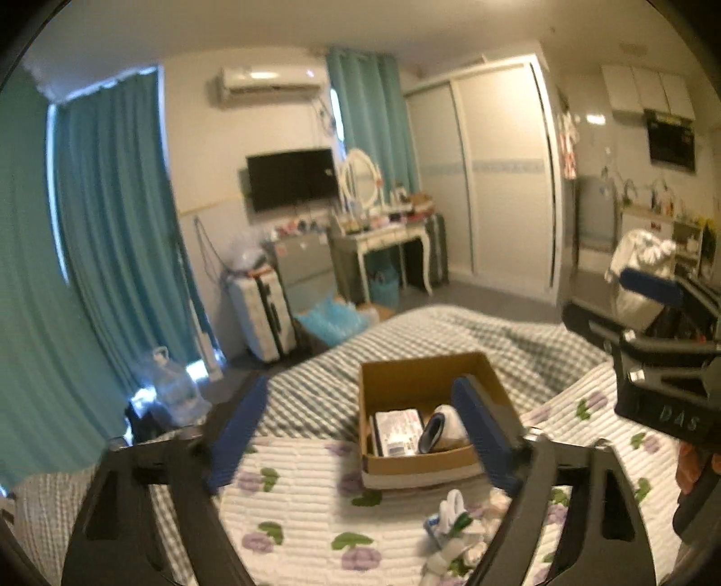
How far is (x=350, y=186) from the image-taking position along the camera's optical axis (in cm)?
223.4

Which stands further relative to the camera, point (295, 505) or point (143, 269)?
point (143, 269)

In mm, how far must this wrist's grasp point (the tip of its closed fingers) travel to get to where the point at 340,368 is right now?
501

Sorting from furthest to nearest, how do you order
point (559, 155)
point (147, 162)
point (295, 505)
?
1. point (559, 155)
2. point (147, 162)
3. point (295, 505)

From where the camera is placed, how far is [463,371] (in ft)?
1.538

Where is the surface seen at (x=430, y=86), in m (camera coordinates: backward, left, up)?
(-2.017, -0.700, 2.096)

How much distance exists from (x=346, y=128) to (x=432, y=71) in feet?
4.952

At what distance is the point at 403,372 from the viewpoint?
46.2 cm

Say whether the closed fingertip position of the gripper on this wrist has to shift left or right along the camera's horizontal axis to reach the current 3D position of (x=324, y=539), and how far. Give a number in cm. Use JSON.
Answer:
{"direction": "left", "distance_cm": 4.4}

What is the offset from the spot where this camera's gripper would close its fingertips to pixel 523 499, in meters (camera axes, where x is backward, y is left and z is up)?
(0.085, -0.040, -0.012)

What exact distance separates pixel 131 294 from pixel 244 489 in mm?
1836

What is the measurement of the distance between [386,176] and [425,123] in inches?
29.05

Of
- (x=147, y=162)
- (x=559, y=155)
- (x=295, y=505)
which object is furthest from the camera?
(x=559, y=155)

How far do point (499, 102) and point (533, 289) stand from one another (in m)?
1.620

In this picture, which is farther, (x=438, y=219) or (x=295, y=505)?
(x=438, y=219)

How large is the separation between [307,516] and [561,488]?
38.2 centimetres

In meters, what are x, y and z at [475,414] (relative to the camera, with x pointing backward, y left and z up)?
(-0.091, -0.044, -0.041)

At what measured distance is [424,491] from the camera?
33.6cm

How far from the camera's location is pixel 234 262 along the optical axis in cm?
169.9

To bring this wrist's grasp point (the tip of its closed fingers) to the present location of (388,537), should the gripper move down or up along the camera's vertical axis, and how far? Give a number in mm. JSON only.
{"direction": "down", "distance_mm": 273}

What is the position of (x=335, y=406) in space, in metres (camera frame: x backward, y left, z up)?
(-0.506, 0.044, -0.195)

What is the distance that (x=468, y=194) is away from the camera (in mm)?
2277

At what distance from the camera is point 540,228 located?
1.826m

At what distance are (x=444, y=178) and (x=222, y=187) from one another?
1.984 m

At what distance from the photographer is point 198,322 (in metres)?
1.791

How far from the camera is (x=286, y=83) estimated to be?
157.3 cm

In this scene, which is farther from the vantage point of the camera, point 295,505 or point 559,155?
point 559,155
